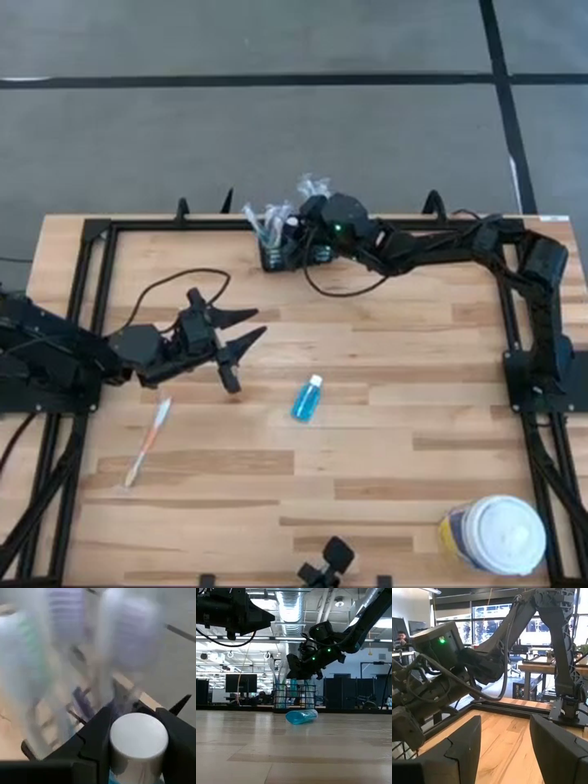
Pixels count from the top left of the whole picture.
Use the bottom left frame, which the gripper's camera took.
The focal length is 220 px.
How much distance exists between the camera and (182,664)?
1632 millimetres

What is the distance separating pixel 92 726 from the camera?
3.23 inches

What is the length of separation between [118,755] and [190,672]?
1622 millimetres

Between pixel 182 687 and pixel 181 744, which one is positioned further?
pixel 182 687

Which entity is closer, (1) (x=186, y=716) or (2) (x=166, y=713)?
(2) (x=166, y=713)

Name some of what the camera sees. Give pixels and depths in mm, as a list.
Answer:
- white cap (137, 742): 78 mm

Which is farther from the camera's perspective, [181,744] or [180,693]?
[180,693]

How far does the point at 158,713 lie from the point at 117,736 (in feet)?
0.082

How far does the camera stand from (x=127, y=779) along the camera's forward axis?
0.266ft

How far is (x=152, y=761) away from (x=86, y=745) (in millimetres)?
26

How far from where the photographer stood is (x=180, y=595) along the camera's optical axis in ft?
8.284

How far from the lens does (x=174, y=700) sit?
1387 millimetres

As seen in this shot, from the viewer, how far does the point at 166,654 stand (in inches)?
68.53

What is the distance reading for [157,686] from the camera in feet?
4.895

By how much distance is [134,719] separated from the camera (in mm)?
87

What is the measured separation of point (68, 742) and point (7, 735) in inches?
8.90

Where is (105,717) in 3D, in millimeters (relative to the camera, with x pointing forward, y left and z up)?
(91, -3, -13)

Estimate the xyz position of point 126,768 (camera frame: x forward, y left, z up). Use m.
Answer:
(0.078, -0.010, -0.029)
